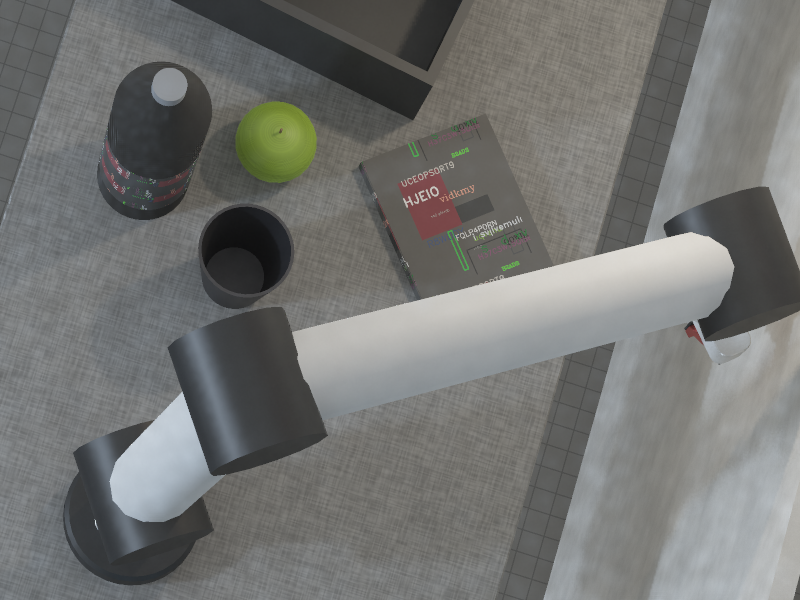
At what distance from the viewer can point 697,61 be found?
13.235ft

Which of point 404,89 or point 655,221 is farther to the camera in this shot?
point 655,221

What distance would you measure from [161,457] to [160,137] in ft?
1.08

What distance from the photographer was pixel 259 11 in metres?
3.12

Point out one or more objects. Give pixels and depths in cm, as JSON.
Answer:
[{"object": "bottle", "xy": [153, 140], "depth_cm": 290.7}, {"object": "cup", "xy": [244, 254], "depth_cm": 315.1}]

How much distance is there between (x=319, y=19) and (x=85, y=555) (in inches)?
21.36

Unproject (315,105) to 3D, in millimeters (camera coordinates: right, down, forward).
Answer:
(-82, -188, 3197)

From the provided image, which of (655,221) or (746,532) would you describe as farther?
(655,221)

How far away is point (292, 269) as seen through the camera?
3159mm

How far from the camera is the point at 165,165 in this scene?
2.95m

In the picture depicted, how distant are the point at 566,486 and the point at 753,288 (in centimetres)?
117.6

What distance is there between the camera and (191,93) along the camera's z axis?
9.503 feet

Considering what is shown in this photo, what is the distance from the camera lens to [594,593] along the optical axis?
354.8cm

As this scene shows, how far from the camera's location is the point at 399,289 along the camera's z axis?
10.401 ft

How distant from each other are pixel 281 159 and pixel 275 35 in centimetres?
12.8

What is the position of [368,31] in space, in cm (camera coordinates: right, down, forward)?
(-3.1, -26.1, 321.8)

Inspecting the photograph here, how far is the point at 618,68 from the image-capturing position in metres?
3.25

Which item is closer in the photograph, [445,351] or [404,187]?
[445,351]
